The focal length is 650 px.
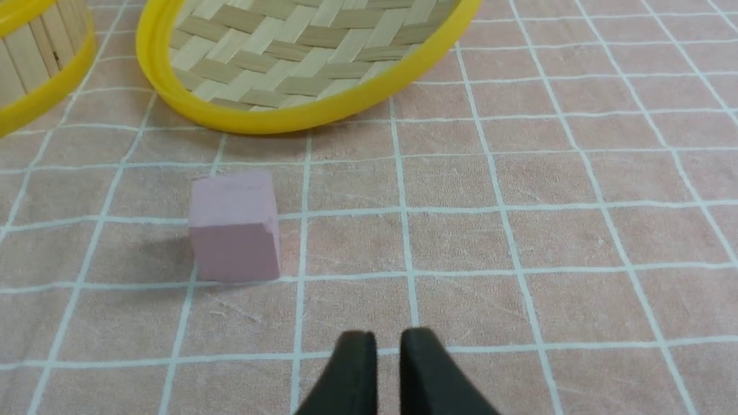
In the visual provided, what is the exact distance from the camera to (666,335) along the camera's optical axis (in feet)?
0.85

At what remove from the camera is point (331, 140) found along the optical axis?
0.36 meters

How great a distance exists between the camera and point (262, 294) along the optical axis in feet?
0.92

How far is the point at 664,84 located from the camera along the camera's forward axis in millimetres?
394

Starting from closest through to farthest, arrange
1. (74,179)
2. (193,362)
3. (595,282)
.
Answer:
(193,362) < (595,282) < (74,179)

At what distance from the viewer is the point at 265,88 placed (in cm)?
38.5

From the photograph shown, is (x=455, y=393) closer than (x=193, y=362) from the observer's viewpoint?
Yes

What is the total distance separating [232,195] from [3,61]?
0.18 m

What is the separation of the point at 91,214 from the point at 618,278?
247 mm

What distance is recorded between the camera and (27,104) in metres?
0.38

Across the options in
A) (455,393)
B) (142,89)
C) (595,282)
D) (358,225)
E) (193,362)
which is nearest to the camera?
(455,393)

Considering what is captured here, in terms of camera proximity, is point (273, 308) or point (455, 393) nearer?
point (455, 393)

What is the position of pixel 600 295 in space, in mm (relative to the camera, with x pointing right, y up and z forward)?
(97, -37, 275)

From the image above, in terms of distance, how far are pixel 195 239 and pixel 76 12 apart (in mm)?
228

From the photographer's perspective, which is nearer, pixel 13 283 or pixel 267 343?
pixel 267 343

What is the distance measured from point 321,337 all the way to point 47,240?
0.15 meters

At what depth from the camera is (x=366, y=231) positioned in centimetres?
30.6

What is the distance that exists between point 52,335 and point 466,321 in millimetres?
170

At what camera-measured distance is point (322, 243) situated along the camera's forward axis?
302 mm

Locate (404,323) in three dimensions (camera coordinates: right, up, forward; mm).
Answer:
(15, -47, 266)

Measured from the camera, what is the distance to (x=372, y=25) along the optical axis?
399 millimetres

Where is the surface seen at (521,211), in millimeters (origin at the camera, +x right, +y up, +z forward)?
(73, -2, 314)

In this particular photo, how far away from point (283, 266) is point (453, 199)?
0.298 ft
